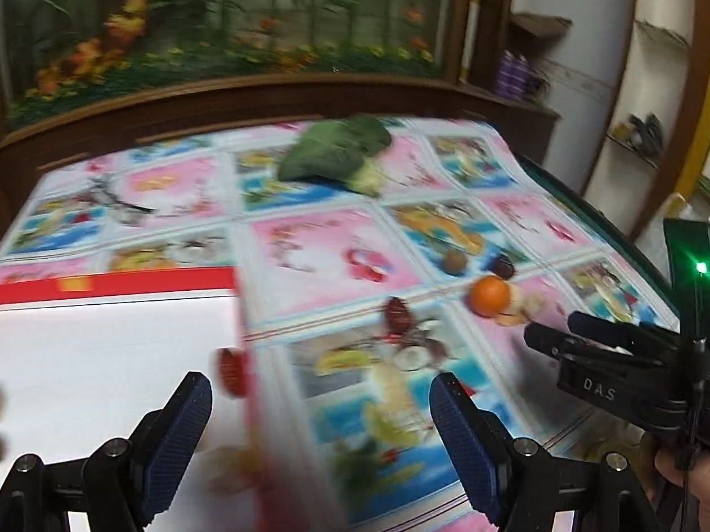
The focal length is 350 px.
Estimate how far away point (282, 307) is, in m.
0.24
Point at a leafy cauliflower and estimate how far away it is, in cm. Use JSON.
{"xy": [339, 148], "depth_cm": 34.5}
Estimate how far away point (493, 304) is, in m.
0.23
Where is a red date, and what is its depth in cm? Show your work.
Position in the image: (230, 372)
Edges: (229, 348), (234, 397)
Size in pixels = √((234 - 229)² + (397 - 348)²) = 49 px
Actual size ≈ 2.8 cm
Distance from the camera = focal length × actual size / size in pixels = 350 × 2.8 / 49 = 20.0 cm
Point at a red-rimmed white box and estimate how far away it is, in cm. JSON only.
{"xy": [43, 292], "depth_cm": 20.4}
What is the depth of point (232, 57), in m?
0.93
